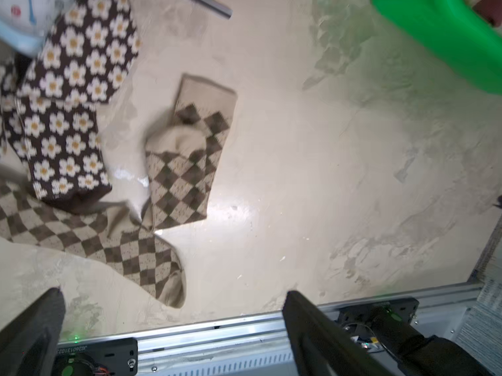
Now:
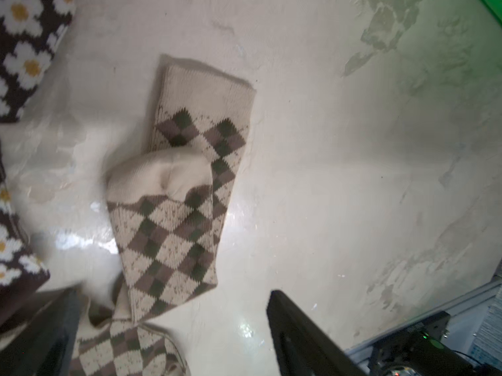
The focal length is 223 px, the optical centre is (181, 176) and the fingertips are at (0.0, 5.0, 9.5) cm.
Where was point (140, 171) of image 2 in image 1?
[165, 135]
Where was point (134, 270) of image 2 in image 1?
[156, 194]
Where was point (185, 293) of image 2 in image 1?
[185, 216]
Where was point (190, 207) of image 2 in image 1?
[192, 162]
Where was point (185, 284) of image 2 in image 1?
[186, 210]
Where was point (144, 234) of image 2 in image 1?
[164, 174]
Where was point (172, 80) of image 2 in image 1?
[186, 87]
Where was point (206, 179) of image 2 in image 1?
[202, 146]
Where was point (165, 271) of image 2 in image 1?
[174, 200]
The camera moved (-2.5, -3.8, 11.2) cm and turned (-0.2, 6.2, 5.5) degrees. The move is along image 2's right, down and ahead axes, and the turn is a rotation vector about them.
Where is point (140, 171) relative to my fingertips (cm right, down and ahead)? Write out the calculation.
Same point in image 1: (165, 135)
Lens distortion: small, but non-square pixels can throw off triangulation
Depth by eye: about 14.6 cm
Right of the camera = (x - centre x) * depth / focal length = (140 - 181) * 14.6 / 223 = -2.7 cm
Down from the camera = (y - centre y) * depth / focal length = (171 - 176) * 14.6 / 223 = -0.3 cm
Offset = (right, down, depth) - fingertips = (-2.7, -0.3, 14.6) - (0.0, 5.0, 9.5) = (-2.7, -5.3, 5.1) cm
Would the fingertips close on that exact spot? no
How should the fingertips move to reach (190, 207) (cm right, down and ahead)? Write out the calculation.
Same point in image 1: (192, 162)
Lens distortion: small, but non-square pixels can throw off triangulation
Depth by eye: about 16.6 cm
Right of the camera = (x - centre x) * depth / focal length = (190 - 181) * 16.6 / 223 = 0.7 cm
Down from the camera = (y - centre y) * depth / focal length = (207 - 176) * 16.6 / 223 = 2.3 cm
Offset = (right, down, depth) - fingertips = (0.7, 2.3, 16.6) - (0.0, 5.0, 9.5) = (0.7, -2.7, 7.1) cm
Would the fingertips close on that exact spot? no
